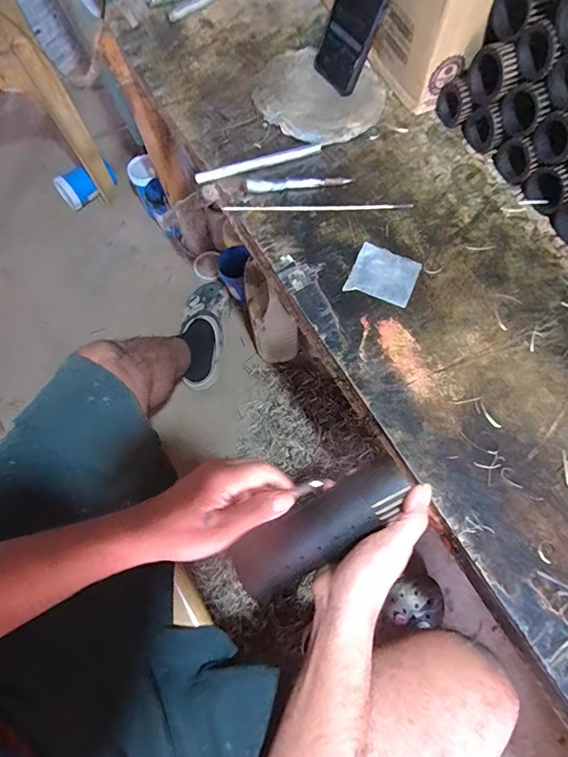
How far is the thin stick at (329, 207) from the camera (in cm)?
50.1
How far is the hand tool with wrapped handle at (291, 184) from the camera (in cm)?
50.7
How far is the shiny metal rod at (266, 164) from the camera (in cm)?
52.4
